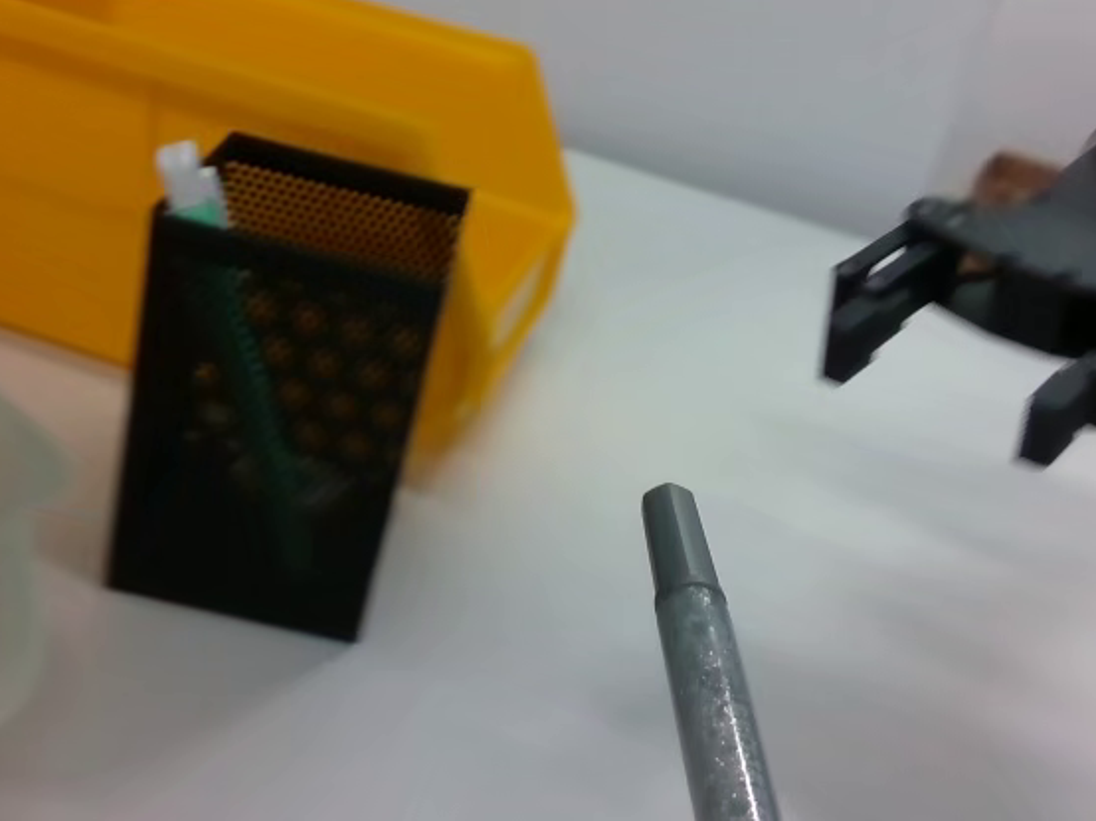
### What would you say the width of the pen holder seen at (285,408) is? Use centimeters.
Something like 6.9 cm.

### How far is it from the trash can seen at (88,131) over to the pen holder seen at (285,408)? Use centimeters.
Just about 14.3 cm.

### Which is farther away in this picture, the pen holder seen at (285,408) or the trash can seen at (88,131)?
The trash can is more distant.

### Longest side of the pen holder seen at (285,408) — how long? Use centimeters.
I'd say 13.0 cm.

